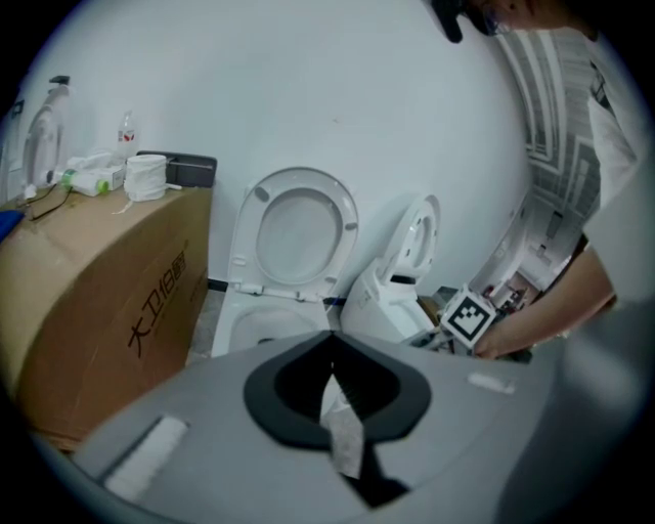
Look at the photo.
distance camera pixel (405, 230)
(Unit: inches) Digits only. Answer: 29.0
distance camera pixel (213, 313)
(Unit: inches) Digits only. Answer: 28.3
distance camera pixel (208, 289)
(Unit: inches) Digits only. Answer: 31.6
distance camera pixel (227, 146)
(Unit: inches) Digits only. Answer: 18.7
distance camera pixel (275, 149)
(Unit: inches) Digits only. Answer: 21.3
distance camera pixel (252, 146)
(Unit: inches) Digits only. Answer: 19.9
